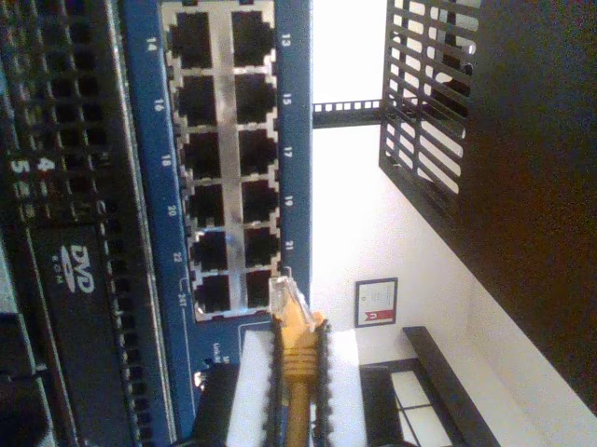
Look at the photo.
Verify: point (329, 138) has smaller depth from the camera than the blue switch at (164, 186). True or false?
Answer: false
